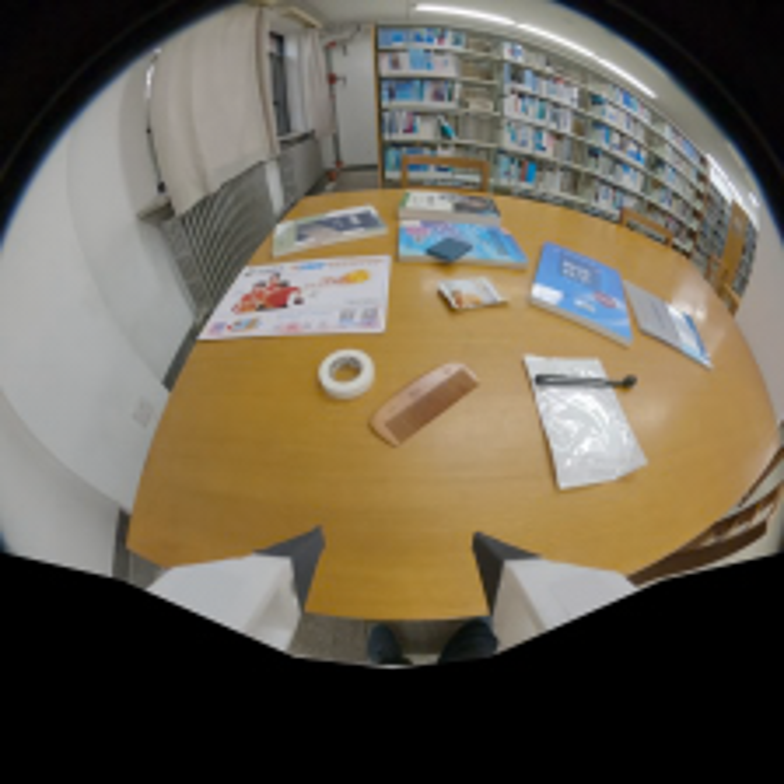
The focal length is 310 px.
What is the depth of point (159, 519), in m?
0.260
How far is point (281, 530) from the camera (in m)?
0.266
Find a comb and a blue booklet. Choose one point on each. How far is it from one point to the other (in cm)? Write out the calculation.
Comb: at (435, 393), depth: about 35.5 cm
Blue booklet: at (589, 292), depth: about 47.5 cm
Gap in the image plane: about 38.4 cm
Depth gap = 47.5 - 35.5 = 12.0 cm
Distance = sqrt(gap in the image plane^2 + depth gap^2) = sqrt(38.4^2 + 12.0^2) = 40.2 cm
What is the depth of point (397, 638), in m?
0.775
